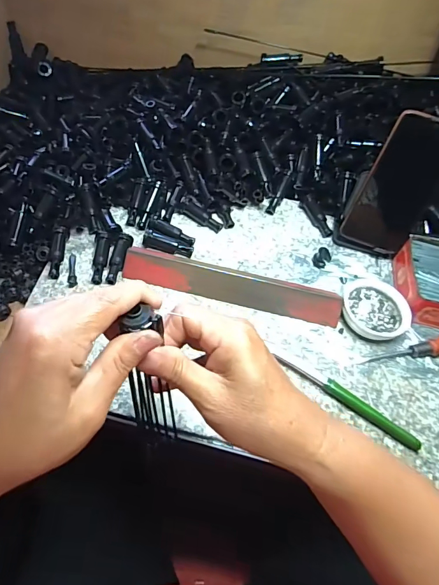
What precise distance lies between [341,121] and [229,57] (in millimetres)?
239

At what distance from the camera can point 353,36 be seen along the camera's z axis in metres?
0.624

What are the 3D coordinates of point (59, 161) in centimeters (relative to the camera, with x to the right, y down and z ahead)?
(-23.0, -19.0, 52.7)

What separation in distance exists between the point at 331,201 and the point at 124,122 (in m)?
0.321

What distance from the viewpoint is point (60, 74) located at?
0.668 m

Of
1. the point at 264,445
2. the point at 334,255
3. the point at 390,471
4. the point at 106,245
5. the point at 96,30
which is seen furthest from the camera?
the point at 96,30

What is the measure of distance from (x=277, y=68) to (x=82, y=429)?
0.663 meters

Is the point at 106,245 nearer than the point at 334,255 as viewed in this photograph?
Yes

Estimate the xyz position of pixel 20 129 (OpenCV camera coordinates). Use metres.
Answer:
(-0.344, -0.282, 0.618)

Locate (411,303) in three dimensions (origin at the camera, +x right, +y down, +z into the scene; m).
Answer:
(0.218, 0.005, 0.503)

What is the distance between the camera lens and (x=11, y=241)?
0.472 meters

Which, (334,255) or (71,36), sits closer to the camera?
(334,255)

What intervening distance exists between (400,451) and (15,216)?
1.650 ft

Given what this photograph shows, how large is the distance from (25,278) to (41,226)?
0.069 metres

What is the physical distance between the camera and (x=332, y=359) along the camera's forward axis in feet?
1.581

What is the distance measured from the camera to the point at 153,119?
55.9 cm

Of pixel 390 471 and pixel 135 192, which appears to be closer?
pixel 390 471

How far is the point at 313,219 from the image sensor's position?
1.922 ft

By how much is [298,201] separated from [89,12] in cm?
52.0

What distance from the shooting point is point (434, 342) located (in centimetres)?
49.6

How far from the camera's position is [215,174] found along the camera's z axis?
0.543m

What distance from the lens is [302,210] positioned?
1.959ft

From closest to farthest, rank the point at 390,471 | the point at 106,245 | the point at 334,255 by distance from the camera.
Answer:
1. the point at 390,471
2. the point at 106,245
3. the point at 334,255
